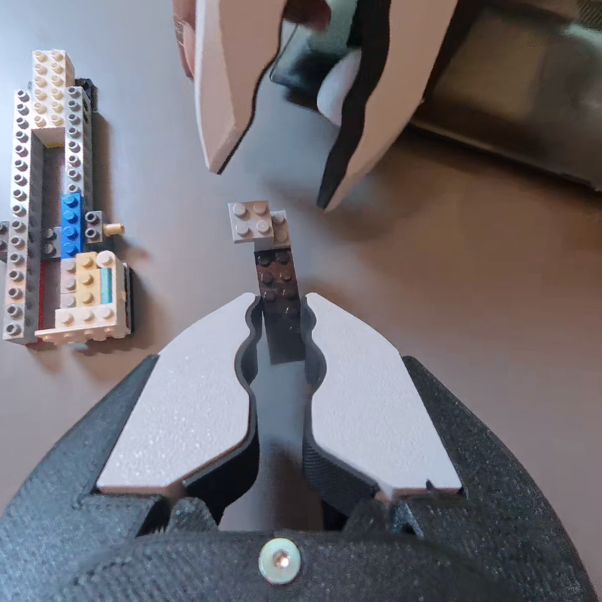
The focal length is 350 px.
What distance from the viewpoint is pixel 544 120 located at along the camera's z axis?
0.666 ft

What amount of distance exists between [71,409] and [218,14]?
0.154 meters

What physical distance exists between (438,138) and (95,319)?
197 mm

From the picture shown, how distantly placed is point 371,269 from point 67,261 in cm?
13.9

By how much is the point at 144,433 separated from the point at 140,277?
0.368ft

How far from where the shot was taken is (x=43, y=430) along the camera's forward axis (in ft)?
0.455

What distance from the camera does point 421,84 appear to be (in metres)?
0.142

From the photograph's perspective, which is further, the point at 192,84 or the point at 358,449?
the point at 192,84

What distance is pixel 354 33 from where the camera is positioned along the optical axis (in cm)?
19.1

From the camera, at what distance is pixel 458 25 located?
0.138m

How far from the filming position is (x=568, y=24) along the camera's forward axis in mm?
225

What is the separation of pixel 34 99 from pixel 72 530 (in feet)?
0.677

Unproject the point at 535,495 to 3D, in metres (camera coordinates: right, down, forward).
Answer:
(0.042, 0.035, 0.063)

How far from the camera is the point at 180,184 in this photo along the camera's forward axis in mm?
183

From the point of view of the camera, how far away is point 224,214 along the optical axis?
180 millimetres

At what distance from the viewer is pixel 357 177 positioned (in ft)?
0.506

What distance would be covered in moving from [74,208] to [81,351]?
0.212ft

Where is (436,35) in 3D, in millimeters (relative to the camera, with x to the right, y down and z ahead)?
(48, -95, 136)

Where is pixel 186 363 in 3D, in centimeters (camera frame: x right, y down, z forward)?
(-3.0, 1.7, 8.9)
